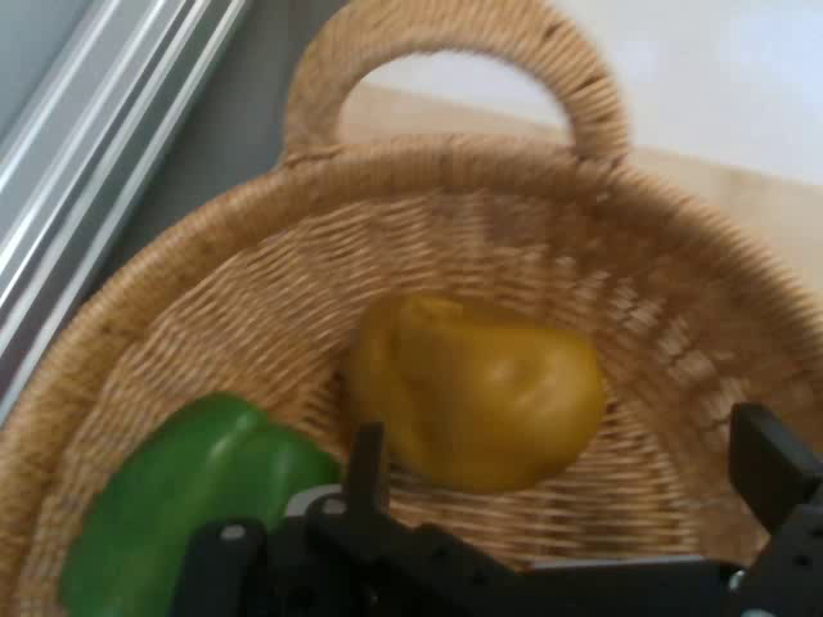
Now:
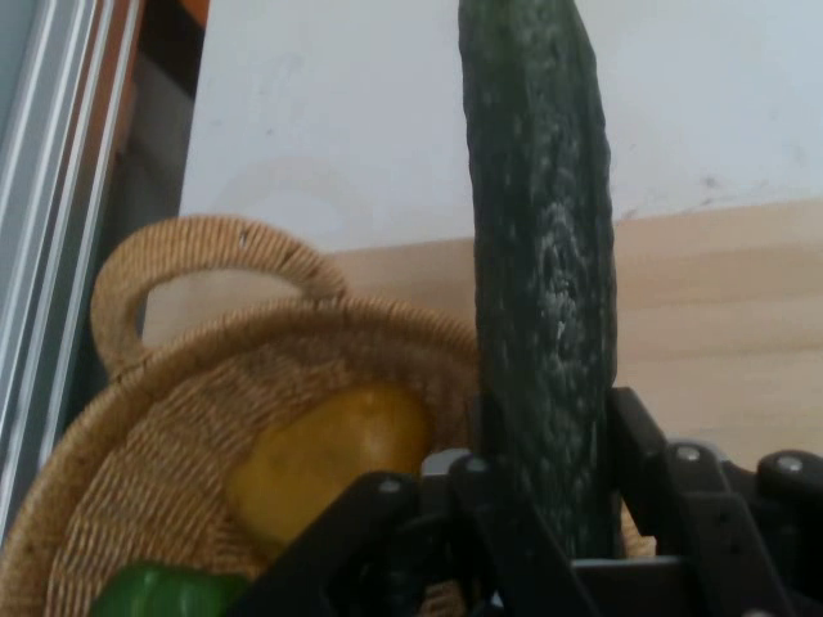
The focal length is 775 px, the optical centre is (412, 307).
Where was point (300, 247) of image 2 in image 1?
[606, 77]
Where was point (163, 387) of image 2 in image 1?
[332, 198]
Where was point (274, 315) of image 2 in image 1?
[515, 158]
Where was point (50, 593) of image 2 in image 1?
[106, 391]
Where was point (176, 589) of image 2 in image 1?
[280, 445]
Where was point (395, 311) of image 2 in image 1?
[686, 208]
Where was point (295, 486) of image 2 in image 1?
[452, 376]
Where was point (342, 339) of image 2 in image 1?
[570, 224]
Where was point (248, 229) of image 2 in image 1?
[559, 25]
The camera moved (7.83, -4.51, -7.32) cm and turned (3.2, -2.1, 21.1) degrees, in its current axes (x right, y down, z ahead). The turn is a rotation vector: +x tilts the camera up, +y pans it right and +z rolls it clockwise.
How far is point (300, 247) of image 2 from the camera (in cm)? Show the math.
Same point in image 1: (606, 77)
Lens distortion: small
Corrected for the turn = (606, 77) rotated by (-3.2, 2.1, -21.1) degrees = (545, 62)
Shift in x = 545 - 300 = 245 px
Pixels from centre = 545 - 412 = 133 px
Depth = (focal length × move right - pixels from centre × move ahead) / shift = (775 × 7.83 - 133 × (-7.32)) / 245 = (6068.25 - (-973.56)) / 245 = 7041.81 / 245 = 28.7 cm
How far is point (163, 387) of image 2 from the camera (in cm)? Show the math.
Same point in image 1: (332, 198)
Lens distortion: small
Corrected for the turn = (332, 198) rotated by (-3.2, 2.1, -21.1) degrees = (335, 272)
Shift in x = 335 - 163 = 172 px
Pixels from centre = 335 - 412 = -77 px
Depth = (focal length × move right - pixels from centre × move ahead) / shift = (775 × 7.83 - (-77) × (-7.32)) / 172 = (6068.25 - 563.64) / 172 = 5504.61 / 172 = 32.0 cm
